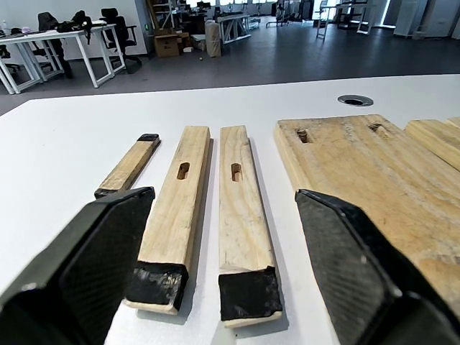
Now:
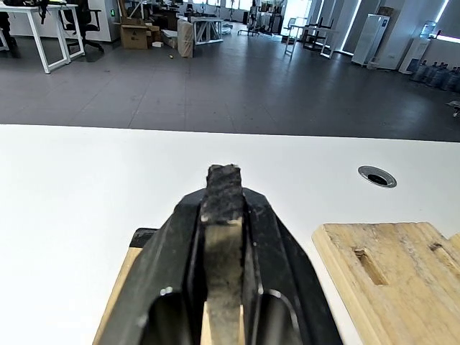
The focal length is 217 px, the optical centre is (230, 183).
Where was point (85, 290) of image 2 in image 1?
[108, 160]
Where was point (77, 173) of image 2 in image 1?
[109, 114]
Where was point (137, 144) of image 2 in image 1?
[152, 98]
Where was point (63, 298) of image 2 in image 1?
[96, 163]
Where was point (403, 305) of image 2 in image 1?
[320, 151]
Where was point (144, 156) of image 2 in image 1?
[155, 103]
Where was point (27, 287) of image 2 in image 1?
[75, 160]
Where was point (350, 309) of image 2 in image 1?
[280, 158]
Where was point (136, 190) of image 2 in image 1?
[147, 120]
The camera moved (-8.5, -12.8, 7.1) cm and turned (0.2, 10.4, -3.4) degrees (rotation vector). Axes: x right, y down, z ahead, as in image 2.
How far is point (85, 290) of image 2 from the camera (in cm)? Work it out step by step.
Match in image 1: (108, 160)
Lens distortion: small
With the camera's turn undone = (108, 160) rotated by (-0.2, -10.4, 3.4) degrees = (52, 148)
Disparity in y = 148 - 290 = -142 px
Pixels from centre = 148 - 183 = -35 px
Depth = (focal length * move down - pixels from centre * move ahead) / disparity = (217 * (-12.8) - (-35) * 7.1) / (-142) = (-2777.6 - (-248.5)) / (-142) = -2529.1 / (-142) = 17.8 cm
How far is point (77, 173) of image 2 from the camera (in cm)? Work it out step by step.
Match in image 1: (109, 114)
Lens distortion: small
With the camera's turn undone = (109, 114) rotated by (-0.2, -10.4, 3.4) degrees = (56, 97)
Disparity in y = 97 - 173 = -76 px
Pixels from centre = 97 - 183 = -86 px
Depth = (focal length * move down - pixels from centre * move ahead) / disparity = (217 * (-12.8) - (-86) * 7.1) / (-76) = (-2777.6 - (-610.6)) / (-76) = -2167 / (-76) = 28.5 cm
